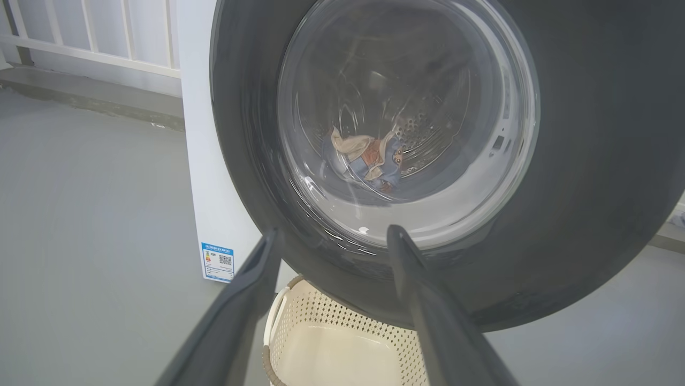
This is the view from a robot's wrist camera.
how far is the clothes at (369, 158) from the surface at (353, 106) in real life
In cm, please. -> 9.7 centimeters.
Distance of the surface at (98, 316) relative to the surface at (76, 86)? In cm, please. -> 104.8 centimeters.
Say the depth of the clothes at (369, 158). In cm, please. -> 47.2 centimeters.
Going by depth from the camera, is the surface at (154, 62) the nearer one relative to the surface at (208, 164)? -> No.
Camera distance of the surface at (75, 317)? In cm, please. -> 45.3 centimeters.
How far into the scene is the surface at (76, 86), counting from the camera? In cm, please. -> 100.2 centimeters.
